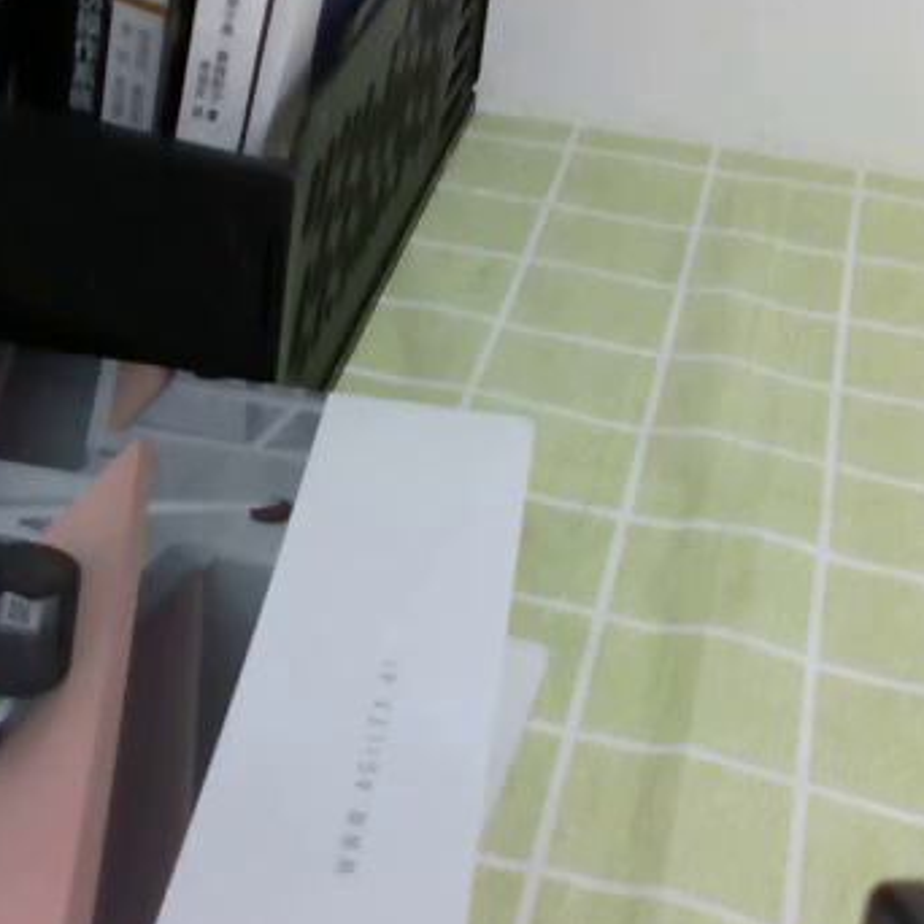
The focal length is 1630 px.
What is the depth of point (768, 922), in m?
0.301
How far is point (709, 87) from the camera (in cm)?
54.3
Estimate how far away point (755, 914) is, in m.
0.302
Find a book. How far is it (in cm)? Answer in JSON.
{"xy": [220, 87], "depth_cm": 33.7}
